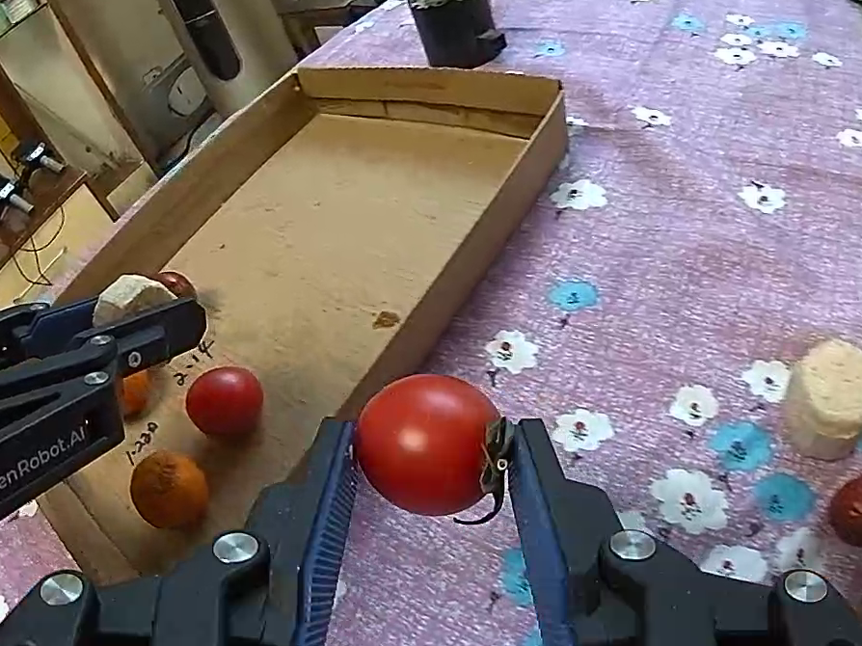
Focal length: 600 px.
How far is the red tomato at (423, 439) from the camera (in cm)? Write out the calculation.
Real size ≈ 2.8 cm
Endpoints: (408, 511), (437, 375)
Apparent size = √((437 - 408)² + (511 - 375)²) = 139 px
Depth = focal length × real size / apparent size = 600 × 2.8 / 139 = 12.1 cm
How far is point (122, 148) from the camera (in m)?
1.93
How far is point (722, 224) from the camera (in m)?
0.24
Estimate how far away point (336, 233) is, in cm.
31.0
